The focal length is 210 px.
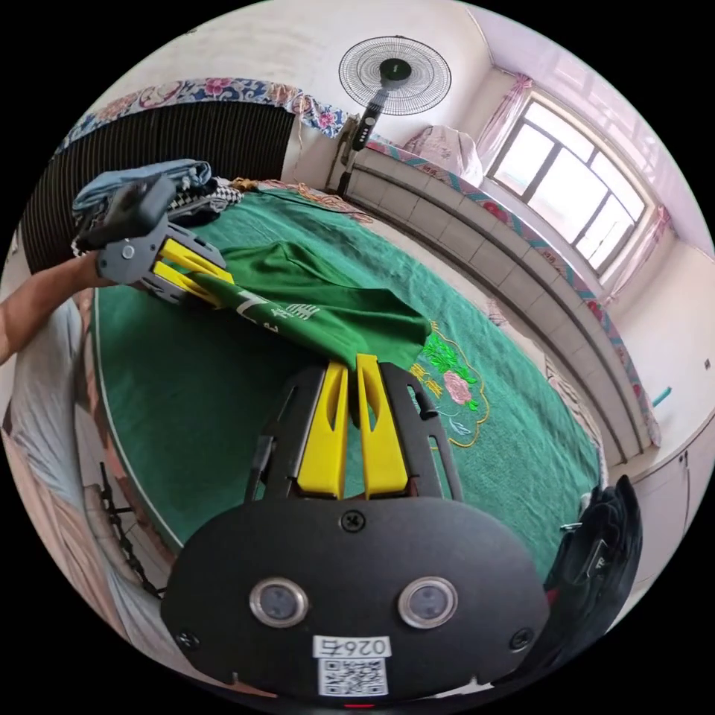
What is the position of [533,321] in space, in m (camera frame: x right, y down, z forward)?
(1.544, -0.365, 1.405)

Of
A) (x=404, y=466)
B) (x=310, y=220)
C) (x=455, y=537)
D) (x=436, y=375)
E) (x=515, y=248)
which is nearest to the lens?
(x=455, y=537)

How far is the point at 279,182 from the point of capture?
3.282ft

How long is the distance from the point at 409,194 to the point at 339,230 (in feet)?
3.989

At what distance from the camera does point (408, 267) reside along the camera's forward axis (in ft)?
2.412

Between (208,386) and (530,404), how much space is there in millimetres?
867

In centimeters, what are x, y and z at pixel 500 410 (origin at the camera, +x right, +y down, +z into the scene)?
(38.9, 12.5, 47.7)

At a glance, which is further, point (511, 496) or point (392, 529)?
point (511, 496)

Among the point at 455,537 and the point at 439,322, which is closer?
the point at 455,537

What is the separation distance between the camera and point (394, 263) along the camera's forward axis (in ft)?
2.364

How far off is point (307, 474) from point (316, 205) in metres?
1.170

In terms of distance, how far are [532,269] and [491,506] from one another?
68.60 inches

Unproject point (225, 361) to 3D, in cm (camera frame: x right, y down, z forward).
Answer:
(-23.0, -0.3, 32.5)

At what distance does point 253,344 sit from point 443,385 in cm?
42.3

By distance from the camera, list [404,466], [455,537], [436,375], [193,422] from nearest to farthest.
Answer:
[455,537], [404,466], [193,422], [436,375]

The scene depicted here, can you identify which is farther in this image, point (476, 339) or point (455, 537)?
point (476, 339)

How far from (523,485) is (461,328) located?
1.632 feet

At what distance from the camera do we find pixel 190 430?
250 millimetres

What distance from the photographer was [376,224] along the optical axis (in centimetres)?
100.4

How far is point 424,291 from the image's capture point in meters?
0.674

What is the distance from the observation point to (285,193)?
2.861 feet

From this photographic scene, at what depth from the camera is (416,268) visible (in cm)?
74.9

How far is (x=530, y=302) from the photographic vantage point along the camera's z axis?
1.342 m
